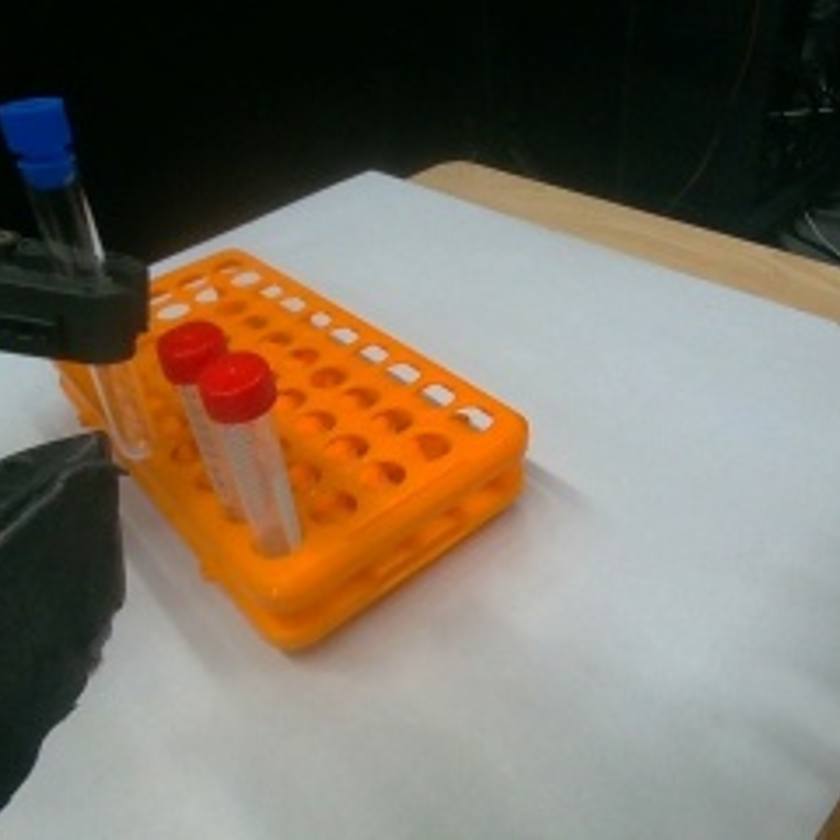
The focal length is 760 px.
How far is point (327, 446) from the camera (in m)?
0.299
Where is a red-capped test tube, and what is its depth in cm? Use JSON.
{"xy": [236, 383], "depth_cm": 20.8}
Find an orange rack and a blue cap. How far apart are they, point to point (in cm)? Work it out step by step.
Orange rack: at (404, 446), depth ~ 29.2 cm
Blue cap: at (33, 117), depth ~ 19.7 cm
Difference across the image ~ 13.1 cm
Depth difference = 29.2 - 19.7 = 9.5 cm
Total distance = sqrt(difference across the image**2 + depth difference**2) = sqrt(13.1**2 + 9.5**2) = 16.2 cm
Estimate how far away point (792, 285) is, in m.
0.478
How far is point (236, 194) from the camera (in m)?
1.245
